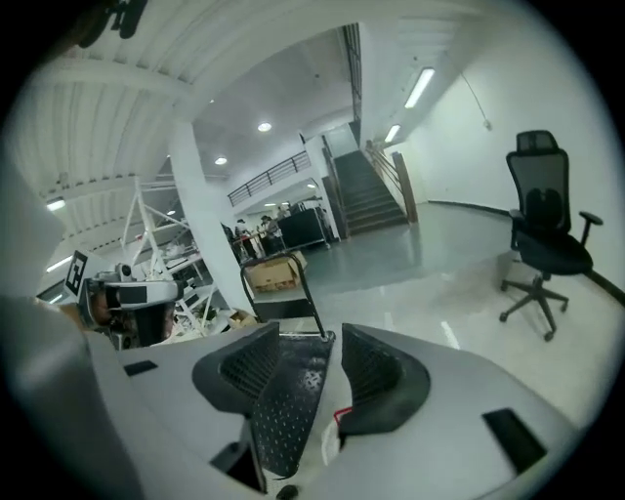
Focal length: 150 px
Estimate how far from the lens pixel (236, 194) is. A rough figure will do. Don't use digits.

twenty-five feet

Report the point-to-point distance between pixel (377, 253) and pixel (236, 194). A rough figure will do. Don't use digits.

twenty-eight feet

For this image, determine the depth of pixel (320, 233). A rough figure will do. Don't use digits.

nine feet

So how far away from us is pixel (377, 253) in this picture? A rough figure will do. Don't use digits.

six feet

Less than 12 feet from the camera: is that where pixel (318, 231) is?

yep

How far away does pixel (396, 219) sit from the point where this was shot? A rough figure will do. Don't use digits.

eight feet

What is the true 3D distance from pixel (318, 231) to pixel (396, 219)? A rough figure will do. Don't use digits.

five feet

